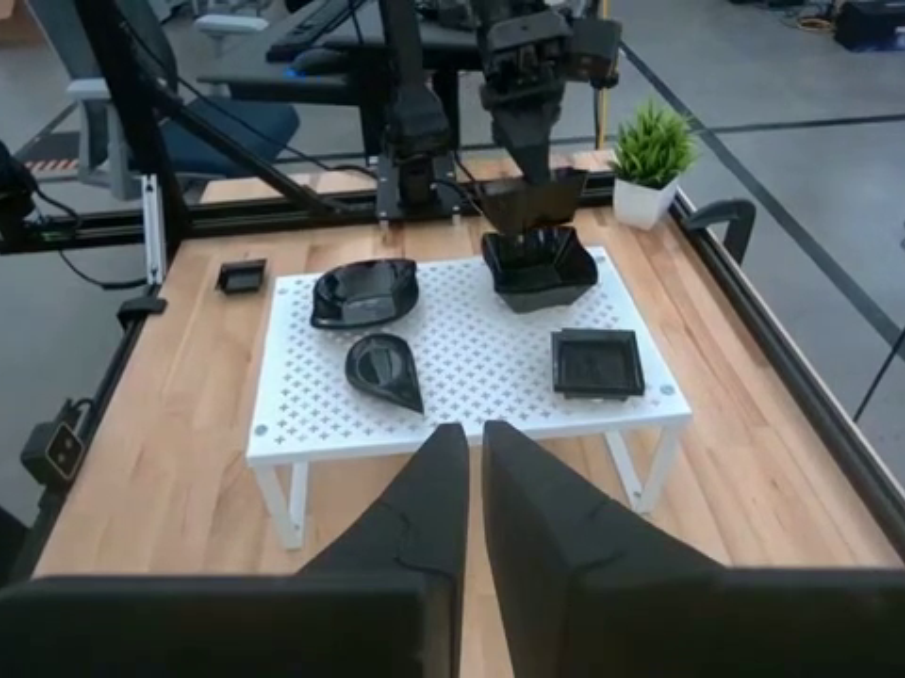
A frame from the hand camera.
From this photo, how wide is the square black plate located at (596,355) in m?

0.064 m

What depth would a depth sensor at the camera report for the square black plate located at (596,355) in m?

0.459 m

